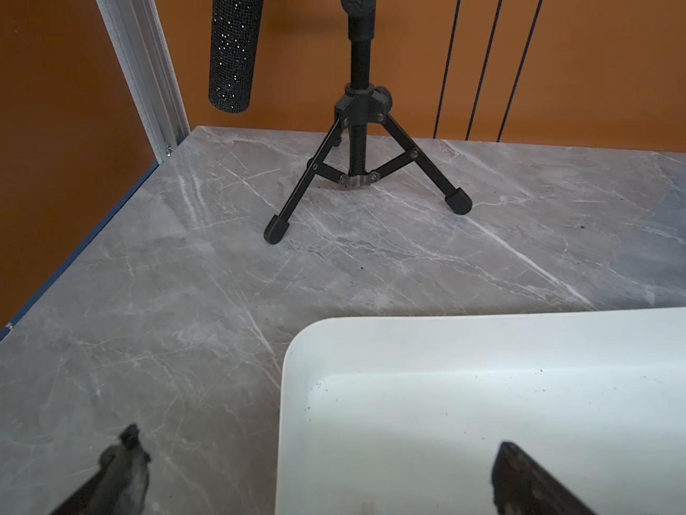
How far would my fingertips travel in a straight line to get to the white plastic tray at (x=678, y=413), in inches? Answer in JSON. Answer: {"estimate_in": 8.2}
